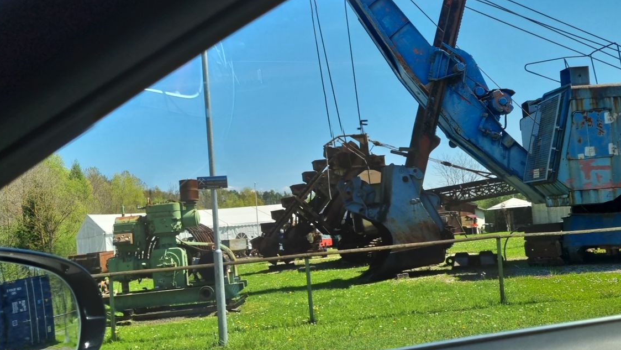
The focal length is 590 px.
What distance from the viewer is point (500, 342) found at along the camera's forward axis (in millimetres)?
1972

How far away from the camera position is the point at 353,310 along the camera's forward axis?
6.78 metres

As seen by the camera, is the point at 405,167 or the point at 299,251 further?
the point at 299,251

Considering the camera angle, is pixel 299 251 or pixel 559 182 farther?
pixel 299 251

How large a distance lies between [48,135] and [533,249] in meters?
8.87

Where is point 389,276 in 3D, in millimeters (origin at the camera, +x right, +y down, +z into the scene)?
(1269, 1636, 9395)

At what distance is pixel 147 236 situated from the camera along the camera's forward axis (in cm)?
830

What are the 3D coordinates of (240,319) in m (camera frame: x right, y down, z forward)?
(-0.80, 1.64, 6.73)

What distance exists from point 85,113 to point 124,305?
628 cm

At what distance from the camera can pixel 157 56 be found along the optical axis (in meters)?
1.15

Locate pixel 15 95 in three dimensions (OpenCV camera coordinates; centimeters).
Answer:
(-51, -14, 104)

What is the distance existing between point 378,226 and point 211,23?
9328 mm

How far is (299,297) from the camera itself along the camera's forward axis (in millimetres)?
7640

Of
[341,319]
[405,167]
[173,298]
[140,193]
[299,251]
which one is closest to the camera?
[140,193]

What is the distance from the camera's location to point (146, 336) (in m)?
6.10

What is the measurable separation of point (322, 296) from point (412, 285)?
4.11 ft

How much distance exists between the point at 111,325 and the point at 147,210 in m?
1.18

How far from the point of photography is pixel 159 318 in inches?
282

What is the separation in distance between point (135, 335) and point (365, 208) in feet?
16.1

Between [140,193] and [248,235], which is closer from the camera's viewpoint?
[140,193]

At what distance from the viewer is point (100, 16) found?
1.03 meters

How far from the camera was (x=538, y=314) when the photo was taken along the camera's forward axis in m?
5.02

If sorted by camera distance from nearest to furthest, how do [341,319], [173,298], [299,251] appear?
1. [341,319]
2. [173,298]
3. [299,251]
